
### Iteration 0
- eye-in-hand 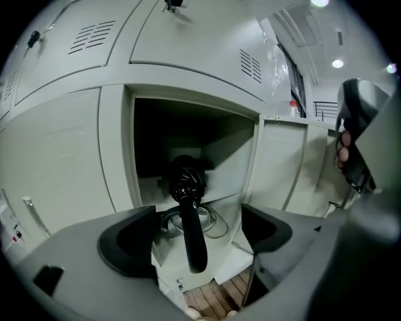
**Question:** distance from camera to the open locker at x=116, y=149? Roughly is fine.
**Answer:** 4 inches.

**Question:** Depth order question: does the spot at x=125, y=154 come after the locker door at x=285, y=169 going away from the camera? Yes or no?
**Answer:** No.

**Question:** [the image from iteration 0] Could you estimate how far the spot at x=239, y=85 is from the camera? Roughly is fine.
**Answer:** 5 inches.


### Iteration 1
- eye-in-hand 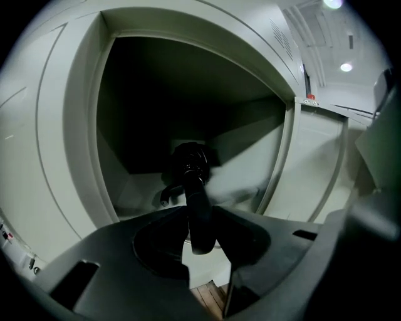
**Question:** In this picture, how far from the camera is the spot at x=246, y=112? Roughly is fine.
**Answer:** 10 inches.

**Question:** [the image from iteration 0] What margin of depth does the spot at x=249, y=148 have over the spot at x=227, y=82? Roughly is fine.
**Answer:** 6 inches.

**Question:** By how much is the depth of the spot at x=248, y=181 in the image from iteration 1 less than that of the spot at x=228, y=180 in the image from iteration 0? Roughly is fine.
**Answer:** 4 inches.

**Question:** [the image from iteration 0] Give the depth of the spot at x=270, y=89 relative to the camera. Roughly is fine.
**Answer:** 7 inches.

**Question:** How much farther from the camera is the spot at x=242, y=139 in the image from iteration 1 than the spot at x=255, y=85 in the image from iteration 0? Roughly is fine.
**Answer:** 5 inches.

